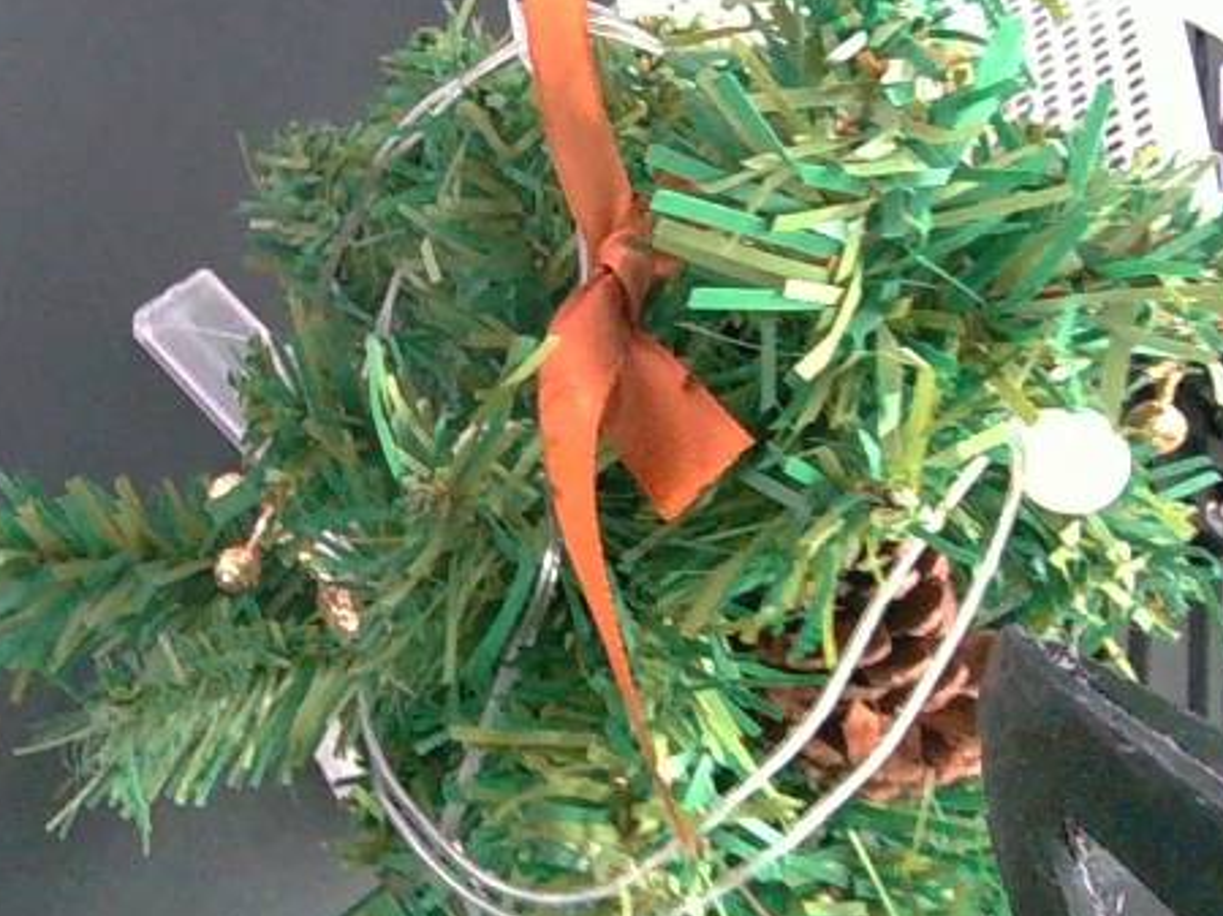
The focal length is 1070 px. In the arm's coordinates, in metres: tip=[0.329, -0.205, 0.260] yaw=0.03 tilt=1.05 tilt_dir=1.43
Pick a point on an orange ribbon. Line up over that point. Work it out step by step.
Orange ribbon: pixel (601, 349)
Spot straight below the gripper: (242, 911)
Gap right in the picture ≈ 0.016 m
Gap up in the picture ≈ 0.046 m
Picture right, in the arm's axes = (cos(yaw), sin(yaw)) = (cos(0.03), sin(0.03)) = (1.000, 0.030)
Picture up, in the arm's axes = (-sin(yaw), cos(yaw)) = (-0.030, 1.000)
Move = gap right * picture right + gap up * picture up = 0.016 * (1.000, 0.030) + 0.046 * (-0.030, 1.000) = (0.015, 0.046) m
New position = tip + move = (0.329, -0.205) + (0.015, 0.046) = (0.344, -0.159) m
Distance to move = sqrt(0.015^2 + 0.046^2) = 0.048 m
Lined up already (within 0.02 m)? 0.048 >= 0.02, so no
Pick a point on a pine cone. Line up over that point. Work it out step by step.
Pine cone: pixel (887, 675)
Spot straight below the gripper: (242, 911)
Gap right in the picture ≈ 0.064 m
Gap up in the picture ≈ 0.015 m
Picture right, in the arm's axes = (cos(yaw), sin(yaw)) = (cos(0.03), sin(0.03)) = (1.000, 0.030)
Picture up, in the arm's axes = (-sin(yaw), cos(yaw)) = (-0.030, 1.000)
Move = gap right * picture right + gap up * picture up = 0.064 * (1.000, 0.030) + 0.015 * (-0.030, 1.000) = (0.064, 0.017) m
New position = tip + move = (0.329, -0.205) + (0.064, 0.017) = (0.393, -0.188) m
Distance to move = sqrt(0.064^2 + 0.017^2) = 0.066 m
Lined up already (within 0.02 m)? 0.066 >= 0.02, so no
